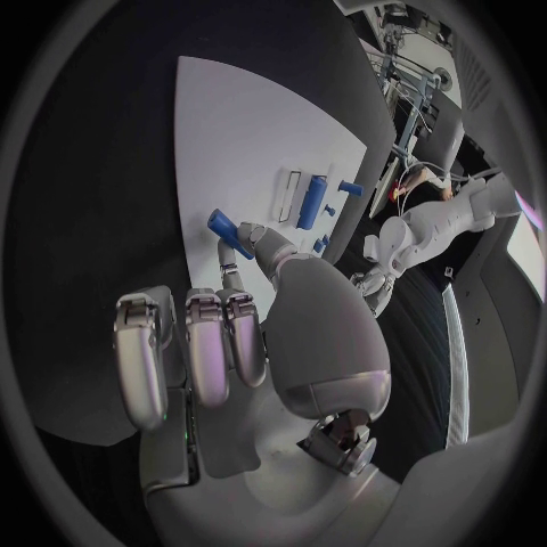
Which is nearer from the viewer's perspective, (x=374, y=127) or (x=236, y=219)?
(x=236, y=219)

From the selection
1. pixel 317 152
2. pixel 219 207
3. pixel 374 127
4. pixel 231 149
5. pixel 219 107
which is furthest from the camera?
pixel 374 127

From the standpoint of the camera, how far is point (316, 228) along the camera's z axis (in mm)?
302

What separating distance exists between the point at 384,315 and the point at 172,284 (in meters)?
1.469

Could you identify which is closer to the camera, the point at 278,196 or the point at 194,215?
the point at 194,215

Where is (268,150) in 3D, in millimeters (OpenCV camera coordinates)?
(-1, -94, 130)

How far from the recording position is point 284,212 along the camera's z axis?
20.0 cm

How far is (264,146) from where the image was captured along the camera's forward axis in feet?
0.409

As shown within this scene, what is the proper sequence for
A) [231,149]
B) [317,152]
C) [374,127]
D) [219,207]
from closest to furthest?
[231,149], [219,207], [317,152], [374,127]

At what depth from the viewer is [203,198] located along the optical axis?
113 millimetres

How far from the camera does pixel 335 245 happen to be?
0.545 metres

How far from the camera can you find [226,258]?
13.1 centimetres

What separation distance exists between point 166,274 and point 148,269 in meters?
0.019

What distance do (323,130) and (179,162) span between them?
17.6cm

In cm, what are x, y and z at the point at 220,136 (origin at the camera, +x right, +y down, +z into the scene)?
(-3.6, -8.2, 9.4)

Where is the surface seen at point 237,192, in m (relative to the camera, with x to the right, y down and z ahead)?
(-0.030, -0.061, 0.134)

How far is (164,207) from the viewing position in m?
0.095

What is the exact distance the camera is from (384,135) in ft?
1.047

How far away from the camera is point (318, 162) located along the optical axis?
18.9 centimetres

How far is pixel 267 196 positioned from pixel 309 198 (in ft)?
0.189

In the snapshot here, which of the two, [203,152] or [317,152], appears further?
[317,152]

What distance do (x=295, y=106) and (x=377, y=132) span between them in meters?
0.349

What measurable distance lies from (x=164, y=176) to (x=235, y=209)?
0.237 feet
